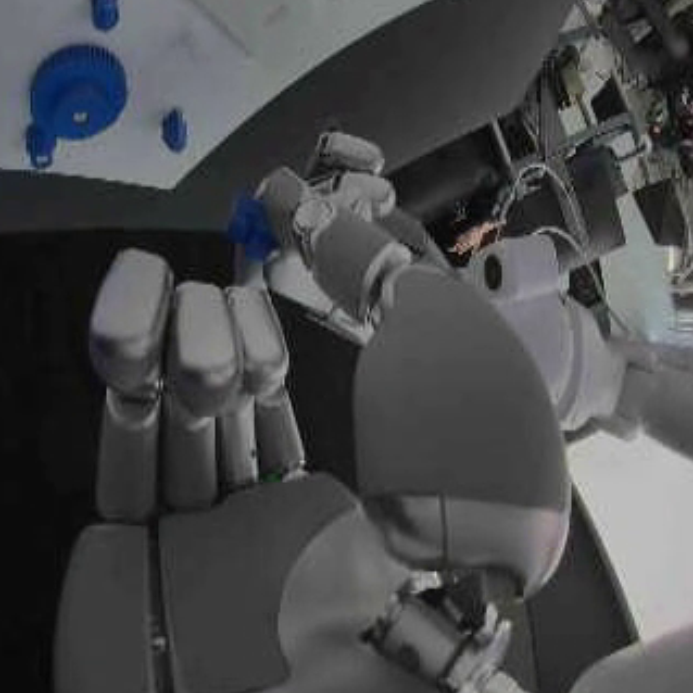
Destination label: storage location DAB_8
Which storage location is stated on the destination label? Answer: Storage location DAB_8
Estimate how far from the lens the surface at (474, 155) is. Give it in cm. Answer: 117.7cm, roughly.
What depth would a depth sensor at the camera report for the surface at (237, 51) (cm)? Answer: Approximately 14.9cm.
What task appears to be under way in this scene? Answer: A robotic hand appears to be picking up or handling small blue parts.
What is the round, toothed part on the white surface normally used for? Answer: It is normally used to transmit rotary motion by meshing with other toothed parts.
From this vantage point, how far off is the blue gear at (72, 90) (cm)? Answer: Roughly 8.5cm.
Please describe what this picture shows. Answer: The picture shows a grey robotic hand with a small blue piece at its fingertips, near a white surface bearing several blue parts, with cluttered equipment in the background.
